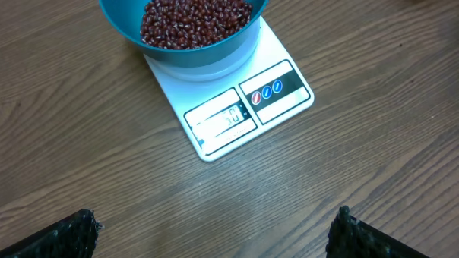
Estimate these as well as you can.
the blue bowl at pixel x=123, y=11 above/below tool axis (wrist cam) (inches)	3.1 up
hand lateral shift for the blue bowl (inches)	3.8 to the left
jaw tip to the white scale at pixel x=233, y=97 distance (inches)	8.1
